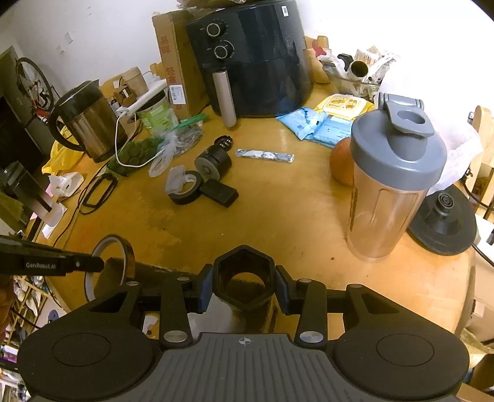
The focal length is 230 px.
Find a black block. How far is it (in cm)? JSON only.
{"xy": [219, 193], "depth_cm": 38.6}
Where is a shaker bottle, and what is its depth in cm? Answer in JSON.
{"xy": [389, 186], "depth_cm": 15.2}
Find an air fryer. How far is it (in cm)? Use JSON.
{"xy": [253, 62], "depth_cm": 41.1}
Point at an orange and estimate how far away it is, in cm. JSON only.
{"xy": [341, 164], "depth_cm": 32.1}
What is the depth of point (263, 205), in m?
0.368
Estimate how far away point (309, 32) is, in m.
0.546
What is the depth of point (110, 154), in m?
0.649
